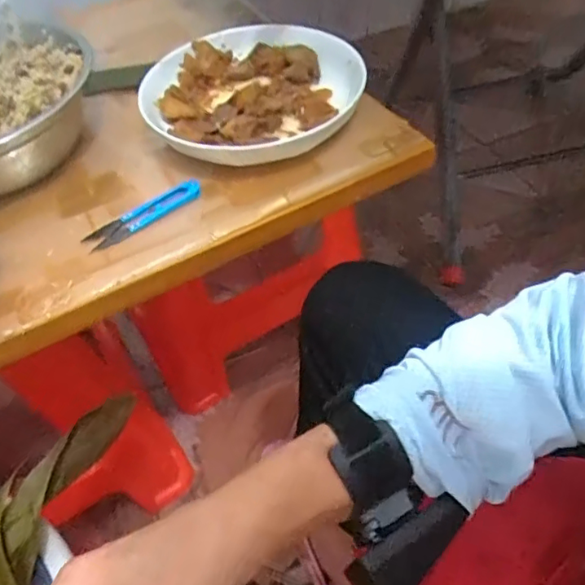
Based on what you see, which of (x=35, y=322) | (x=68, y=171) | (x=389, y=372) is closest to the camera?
(x=389, y=372)

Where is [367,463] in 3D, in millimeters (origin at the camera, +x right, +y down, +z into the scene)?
(37, 86, 277)

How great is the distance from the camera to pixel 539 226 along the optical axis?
4.080 feet

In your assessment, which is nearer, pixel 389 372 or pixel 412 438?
pixel 412 438

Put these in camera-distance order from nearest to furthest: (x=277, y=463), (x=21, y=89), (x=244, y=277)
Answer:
(x=277, y=463)
(x=21, y=89)
(x=244, y=277)

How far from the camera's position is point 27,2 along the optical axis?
4.853 feet

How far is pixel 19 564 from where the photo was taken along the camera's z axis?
0.428m

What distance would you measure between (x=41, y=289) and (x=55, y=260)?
30mm

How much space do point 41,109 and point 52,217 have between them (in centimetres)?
8.6

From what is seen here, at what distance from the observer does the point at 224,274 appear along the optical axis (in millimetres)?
852

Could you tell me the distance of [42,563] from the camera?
17.30 inches

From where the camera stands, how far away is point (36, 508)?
0.441m

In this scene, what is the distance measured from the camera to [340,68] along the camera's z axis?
575mm

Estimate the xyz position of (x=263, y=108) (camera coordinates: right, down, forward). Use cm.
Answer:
(-2.8, -17.7, 53.2)

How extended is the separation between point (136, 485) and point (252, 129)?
52.3cm

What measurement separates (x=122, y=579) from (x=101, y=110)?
18.51 inches

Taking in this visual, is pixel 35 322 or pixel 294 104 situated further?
pixel 294 104

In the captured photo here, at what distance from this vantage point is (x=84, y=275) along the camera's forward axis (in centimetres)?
42.1

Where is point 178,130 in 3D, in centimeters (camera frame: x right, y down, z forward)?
(-10.0, -14.1, 48.2)

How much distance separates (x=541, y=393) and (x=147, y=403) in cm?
62.3

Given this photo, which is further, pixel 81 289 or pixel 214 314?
pixel 214 314

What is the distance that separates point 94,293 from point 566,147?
100.9 centimetres

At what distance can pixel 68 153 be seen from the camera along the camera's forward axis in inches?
20.54
